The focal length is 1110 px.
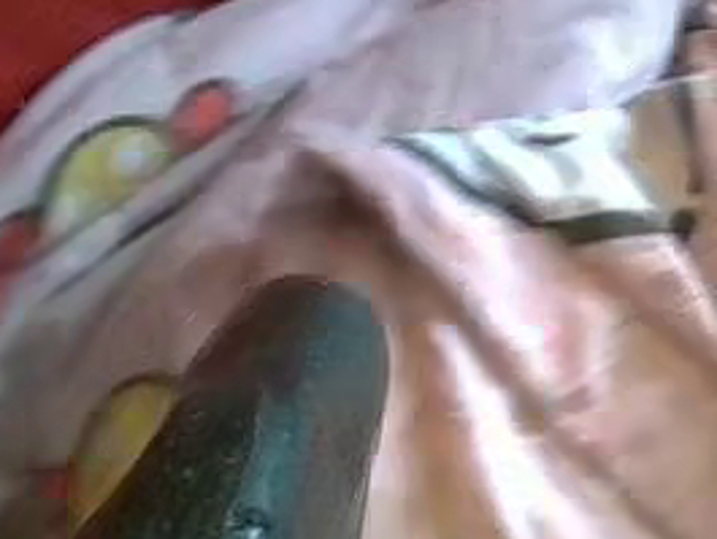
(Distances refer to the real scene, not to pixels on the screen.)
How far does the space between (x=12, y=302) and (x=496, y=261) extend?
0.539 ft

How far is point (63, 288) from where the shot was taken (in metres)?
0.398

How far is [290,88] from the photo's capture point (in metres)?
0.451

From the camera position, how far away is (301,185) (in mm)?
383

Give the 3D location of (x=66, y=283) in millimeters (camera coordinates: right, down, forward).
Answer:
(-99, 5, 399)

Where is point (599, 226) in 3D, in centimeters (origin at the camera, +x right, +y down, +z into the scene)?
(8.3, -1.5, 37.2)

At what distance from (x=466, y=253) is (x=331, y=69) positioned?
12.7cm

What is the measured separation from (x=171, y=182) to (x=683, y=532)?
220 millimetres

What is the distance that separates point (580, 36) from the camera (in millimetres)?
462

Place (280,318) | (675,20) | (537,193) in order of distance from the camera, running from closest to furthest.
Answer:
1. (280,318)
2. (537,193)
3. (675,20)

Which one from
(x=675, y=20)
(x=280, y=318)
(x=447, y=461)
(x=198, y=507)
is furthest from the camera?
(x=675, y=20)

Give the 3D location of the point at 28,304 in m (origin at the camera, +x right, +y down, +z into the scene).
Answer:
(-0.111, 0.012, 0.394)

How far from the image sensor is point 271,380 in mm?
80

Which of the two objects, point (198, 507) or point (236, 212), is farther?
point (236, 212)

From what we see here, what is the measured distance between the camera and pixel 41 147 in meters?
0.404

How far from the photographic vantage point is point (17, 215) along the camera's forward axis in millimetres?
396

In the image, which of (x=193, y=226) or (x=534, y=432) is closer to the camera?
(x=534, y=432)

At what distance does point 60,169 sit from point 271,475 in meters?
0.352

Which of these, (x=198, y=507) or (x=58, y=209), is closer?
(x=198, y=507)

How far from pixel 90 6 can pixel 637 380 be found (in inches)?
9.46

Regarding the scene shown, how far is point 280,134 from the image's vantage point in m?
0.415

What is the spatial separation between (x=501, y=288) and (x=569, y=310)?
0.024 metres

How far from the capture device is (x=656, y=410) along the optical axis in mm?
339
